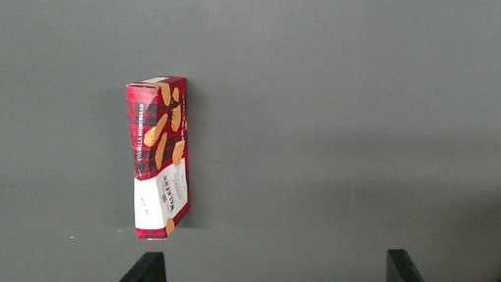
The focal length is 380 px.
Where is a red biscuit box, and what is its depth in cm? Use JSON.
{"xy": [158, 121], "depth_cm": 45.5}
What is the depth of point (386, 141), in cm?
55.8
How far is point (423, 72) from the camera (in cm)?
53.5
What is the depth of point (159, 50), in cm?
52.0
